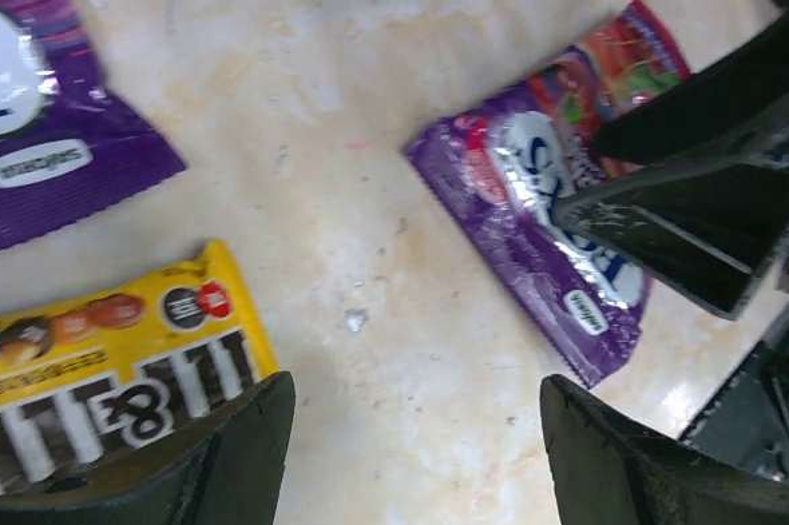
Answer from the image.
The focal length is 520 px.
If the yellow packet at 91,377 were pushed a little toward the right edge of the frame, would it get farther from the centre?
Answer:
No
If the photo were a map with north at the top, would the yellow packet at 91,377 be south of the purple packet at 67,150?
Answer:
Yes
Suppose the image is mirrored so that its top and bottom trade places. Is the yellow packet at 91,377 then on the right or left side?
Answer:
Left
